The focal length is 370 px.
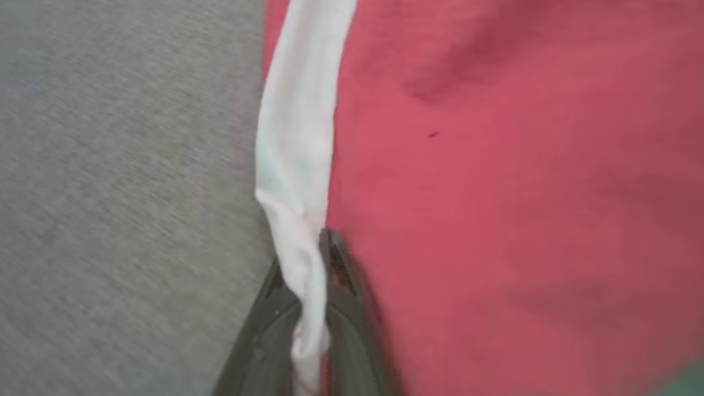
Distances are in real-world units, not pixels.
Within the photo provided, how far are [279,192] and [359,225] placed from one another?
23 millimetres

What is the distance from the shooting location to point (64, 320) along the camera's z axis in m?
0.085

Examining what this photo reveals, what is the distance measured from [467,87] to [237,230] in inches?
3.22

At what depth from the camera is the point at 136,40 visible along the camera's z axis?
13.2cm

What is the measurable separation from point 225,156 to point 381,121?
0.049 meters

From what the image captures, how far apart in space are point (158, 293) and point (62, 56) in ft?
0.338

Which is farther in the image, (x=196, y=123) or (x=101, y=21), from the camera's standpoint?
(x=101, y=21)

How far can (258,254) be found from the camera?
0.317 feet

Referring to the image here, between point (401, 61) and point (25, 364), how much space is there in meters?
0.137

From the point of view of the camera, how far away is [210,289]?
92 millimetres

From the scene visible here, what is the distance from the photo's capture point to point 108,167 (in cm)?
10.5

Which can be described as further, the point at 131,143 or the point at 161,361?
the point at 131,143

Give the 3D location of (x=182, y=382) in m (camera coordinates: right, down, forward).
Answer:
(-0.040, 0.044, 0.081)

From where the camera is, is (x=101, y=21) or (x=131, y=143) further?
(x=101, y=21)

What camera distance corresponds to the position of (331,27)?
0.130 meters

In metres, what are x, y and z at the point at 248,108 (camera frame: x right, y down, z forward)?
(-0.034, -0.030, 0.120)

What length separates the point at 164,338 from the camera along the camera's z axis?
0.085 meters

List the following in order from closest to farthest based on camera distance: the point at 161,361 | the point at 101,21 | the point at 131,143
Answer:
1. the point at 161,361
2. the point at 131,143
3. the point at 101,21

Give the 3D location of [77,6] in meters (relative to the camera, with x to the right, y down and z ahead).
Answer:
(-0.113, -0.080, 0.140)

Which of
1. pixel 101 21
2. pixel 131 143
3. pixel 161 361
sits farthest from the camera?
pixel 101 21

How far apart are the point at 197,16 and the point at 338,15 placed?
0.057 metres

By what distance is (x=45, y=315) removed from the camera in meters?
0.085

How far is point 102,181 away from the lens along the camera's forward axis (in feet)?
0.338
